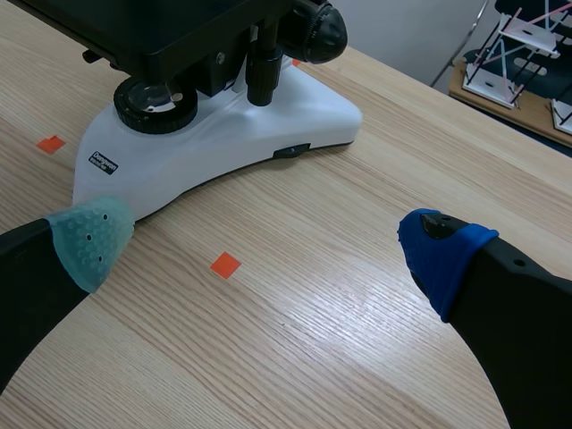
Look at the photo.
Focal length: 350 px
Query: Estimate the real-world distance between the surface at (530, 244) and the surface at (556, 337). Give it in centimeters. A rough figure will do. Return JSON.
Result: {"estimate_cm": 37}
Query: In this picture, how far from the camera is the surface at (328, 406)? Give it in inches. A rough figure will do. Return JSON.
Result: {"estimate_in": 10}
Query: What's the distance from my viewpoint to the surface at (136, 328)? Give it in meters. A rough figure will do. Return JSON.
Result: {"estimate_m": 0.26}
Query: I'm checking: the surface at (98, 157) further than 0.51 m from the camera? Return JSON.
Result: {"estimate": false}
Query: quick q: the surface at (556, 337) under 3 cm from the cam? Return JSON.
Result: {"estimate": false}
